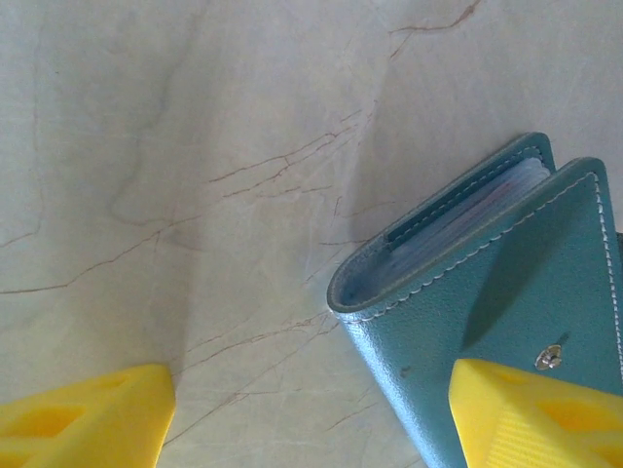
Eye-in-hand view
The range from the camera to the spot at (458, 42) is 9.6 centimetres.
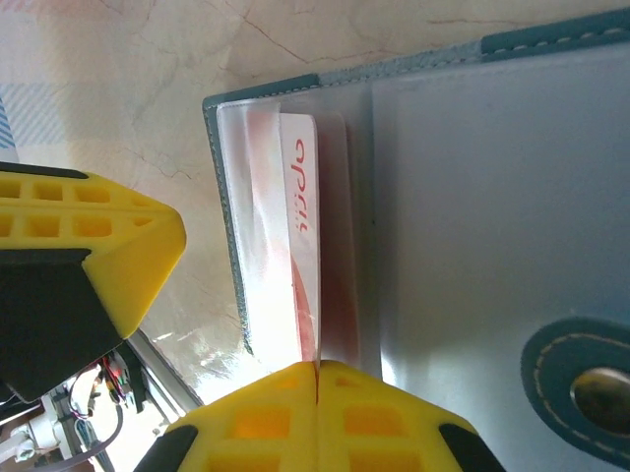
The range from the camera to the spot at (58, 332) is 10.9 centimetres.
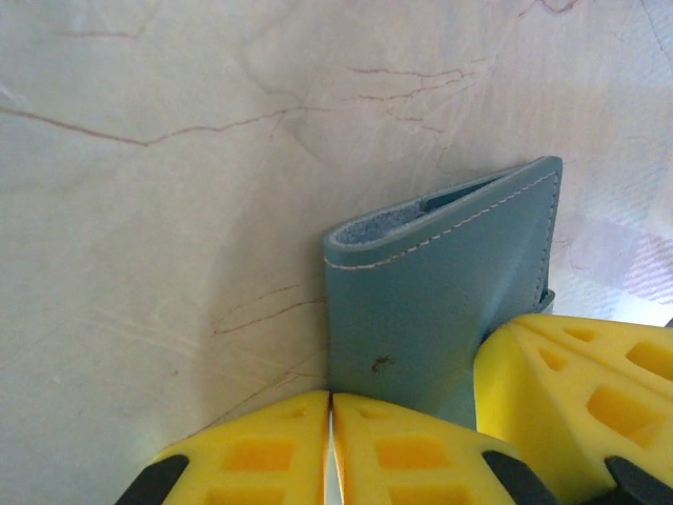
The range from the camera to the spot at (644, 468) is 6.2 centimetres.
